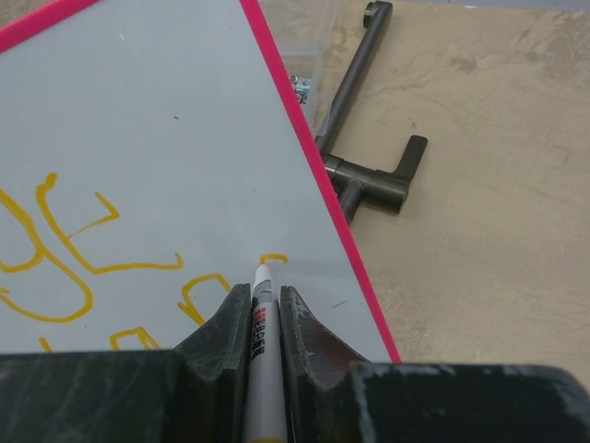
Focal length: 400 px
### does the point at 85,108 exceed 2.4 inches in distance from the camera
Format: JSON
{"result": true}

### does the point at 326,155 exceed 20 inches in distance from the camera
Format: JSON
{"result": false}

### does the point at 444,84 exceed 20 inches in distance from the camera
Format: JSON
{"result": false}

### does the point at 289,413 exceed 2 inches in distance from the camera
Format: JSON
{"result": true}

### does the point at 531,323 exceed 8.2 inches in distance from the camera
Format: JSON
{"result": true}

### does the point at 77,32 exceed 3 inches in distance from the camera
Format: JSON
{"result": true}

